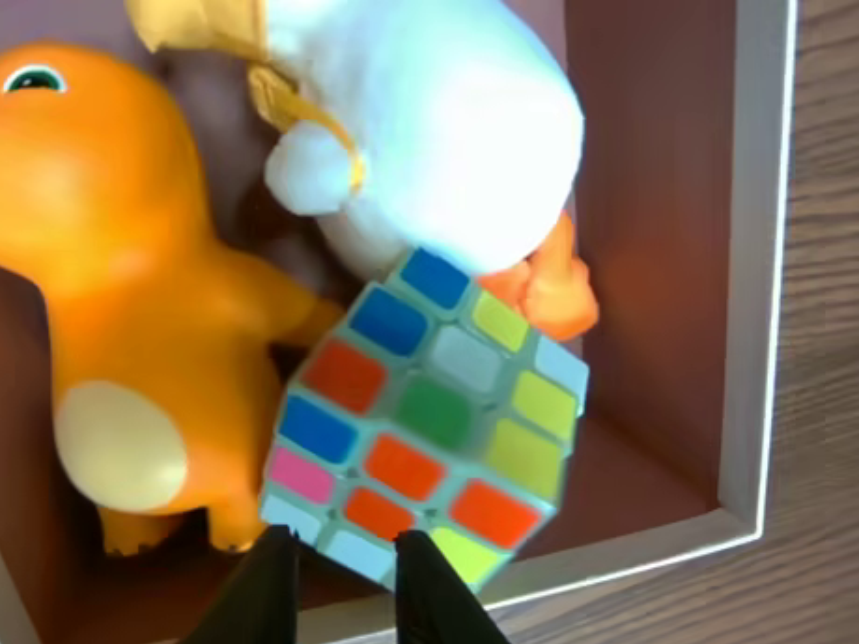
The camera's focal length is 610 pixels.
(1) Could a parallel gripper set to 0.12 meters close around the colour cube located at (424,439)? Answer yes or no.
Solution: Yes
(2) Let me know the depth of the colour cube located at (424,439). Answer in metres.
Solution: ~0.132 meters
